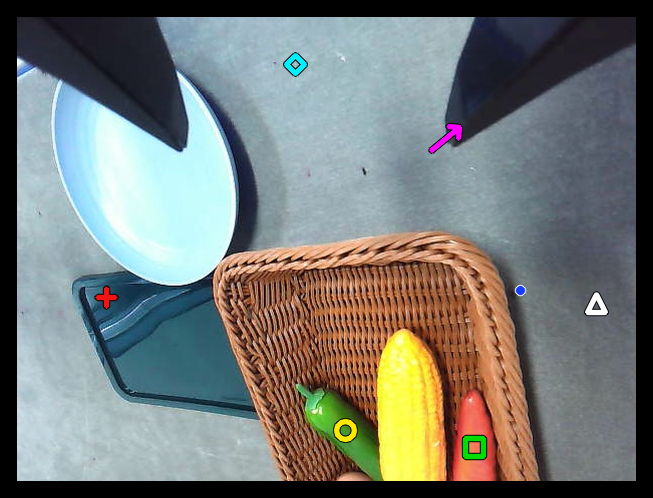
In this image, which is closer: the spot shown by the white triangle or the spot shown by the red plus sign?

The spot shown by the white triangle.

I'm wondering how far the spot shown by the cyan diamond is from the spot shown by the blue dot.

About 210 millimeters.

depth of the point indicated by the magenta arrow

About 112 millimeters.

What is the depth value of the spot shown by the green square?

About 314 millimeters.

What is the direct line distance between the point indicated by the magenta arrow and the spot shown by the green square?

About 269 millimeters.

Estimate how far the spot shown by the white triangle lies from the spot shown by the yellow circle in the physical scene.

About 200 millimeters.

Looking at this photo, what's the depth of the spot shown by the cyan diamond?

About 306 millimeters.

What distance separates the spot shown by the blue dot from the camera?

About 297 millimeters.

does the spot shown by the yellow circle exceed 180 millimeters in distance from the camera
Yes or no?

Yes.

